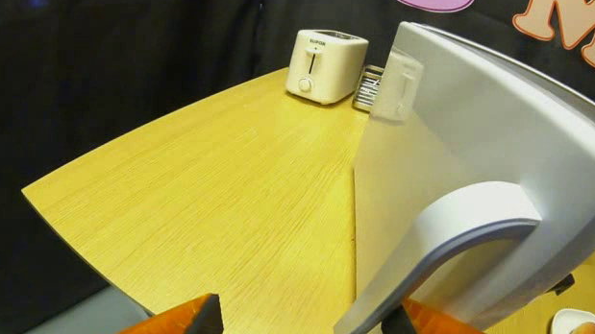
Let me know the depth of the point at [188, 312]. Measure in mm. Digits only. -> 115
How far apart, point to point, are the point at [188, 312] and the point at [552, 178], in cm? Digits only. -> 15.4
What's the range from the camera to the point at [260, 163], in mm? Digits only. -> 418
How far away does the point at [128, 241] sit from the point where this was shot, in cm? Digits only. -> 26.3
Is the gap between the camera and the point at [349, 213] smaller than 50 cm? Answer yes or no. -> yes
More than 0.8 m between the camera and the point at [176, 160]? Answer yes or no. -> no
